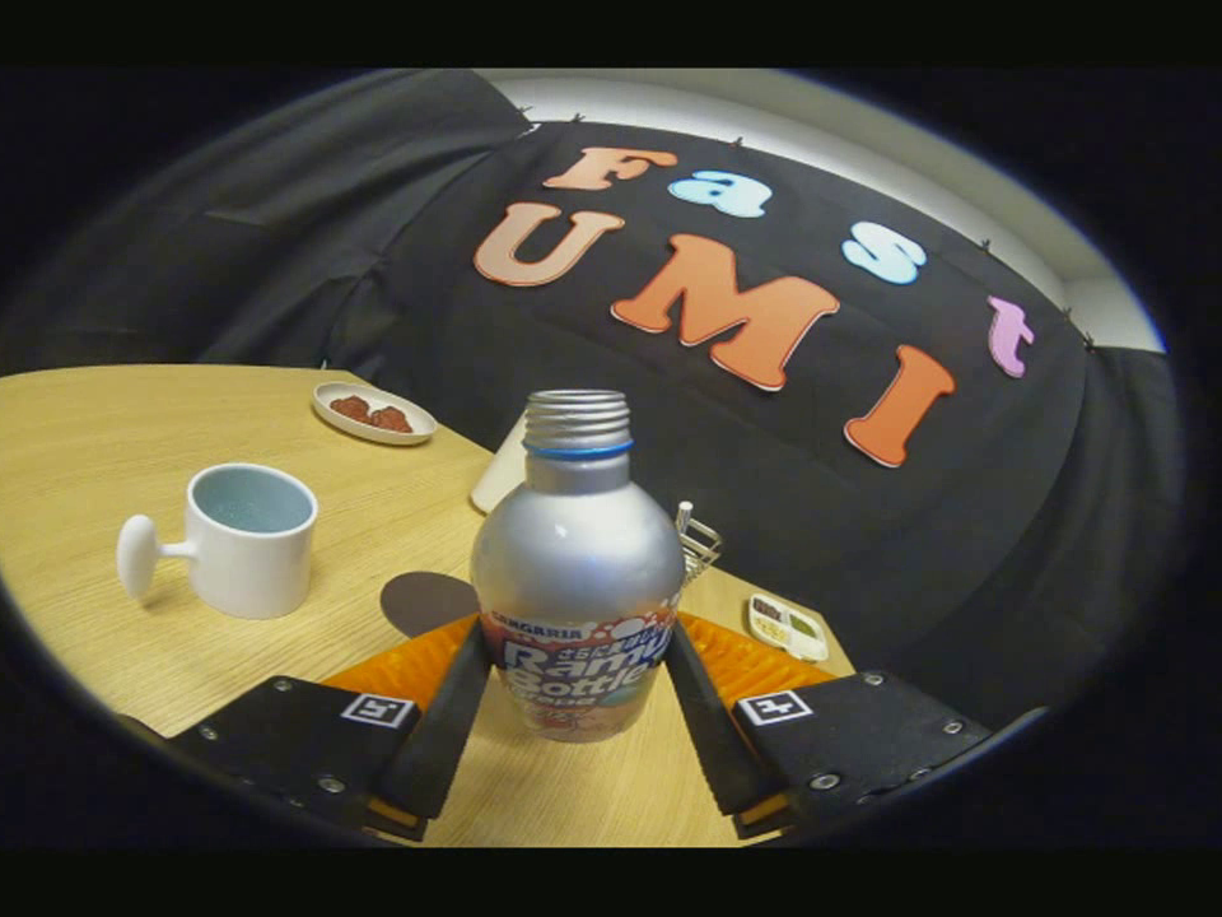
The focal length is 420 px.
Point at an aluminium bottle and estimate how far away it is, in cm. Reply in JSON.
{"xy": [577, 568], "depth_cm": 10.0}
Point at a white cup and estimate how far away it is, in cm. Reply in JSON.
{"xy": [250, 539], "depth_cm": 15.1}
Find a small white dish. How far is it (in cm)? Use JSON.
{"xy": [373, 413], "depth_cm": 54.3}
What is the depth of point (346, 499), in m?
0.361
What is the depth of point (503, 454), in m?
0.469
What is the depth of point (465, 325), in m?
0.741
